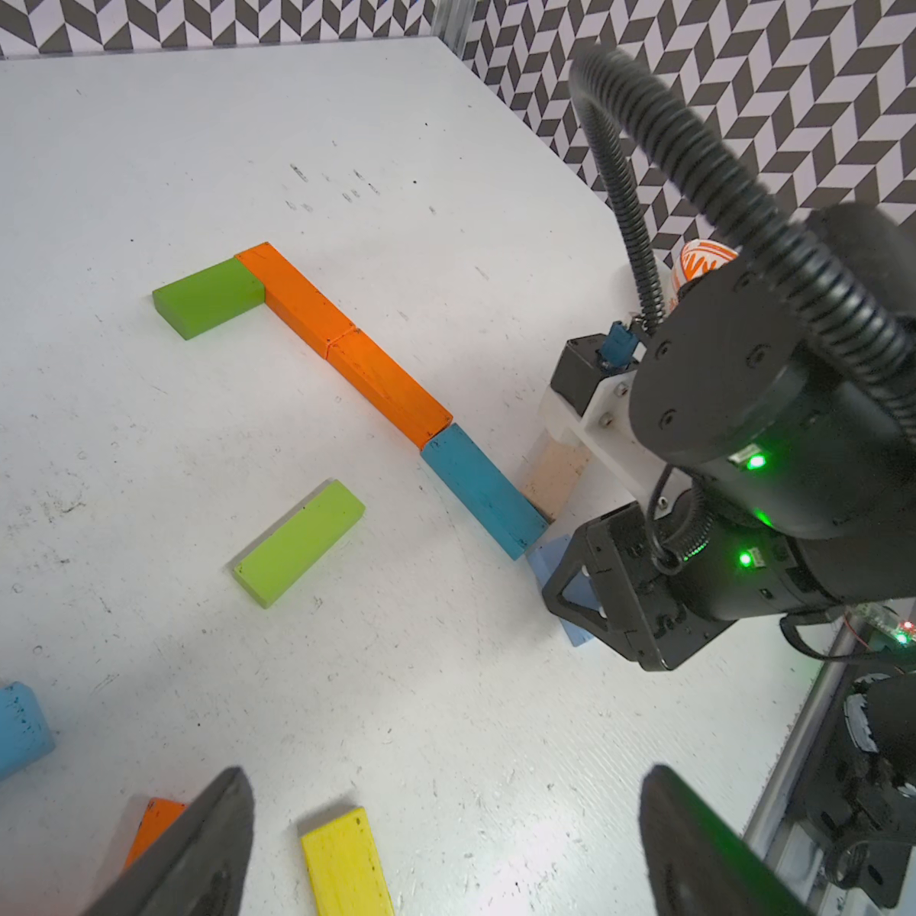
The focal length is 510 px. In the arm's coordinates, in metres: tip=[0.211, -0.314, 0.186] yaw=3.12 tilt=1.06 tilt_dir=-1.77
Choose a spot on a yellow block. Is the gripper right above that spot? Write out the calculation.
Yellow block: pixel (346, 875)
Spot straight below the gripper: (313, 810)
Gap right in the image ≈ 0.015 m
Gap up in the image ≈ -0.023 m
Image right, in the arm's axes = (cos(yaw), sin(yaw)) = (cos(3.12), sin(3.12)) = (-1.000, 0.022)
Image up, in the arm's axes = (-sin(yaw), cos(yaw)) = (-0.022, -1.000)
Move = gap right × image right + gap up × image up = 0.015 × (-1.000, 0.022) + (-0.023) × (-0.022, -1.000) = (-0.014, 0.023) m
Goal = tip + move = (0.211, -0.314) + (-0.014, 0.023) = (0.197, -0.291) m
Distance to move = √((-0.014)² + 0.023²) = 0.027 m
Lined up (within 0.02 m)? 0.027 ≥ 0.02, so no
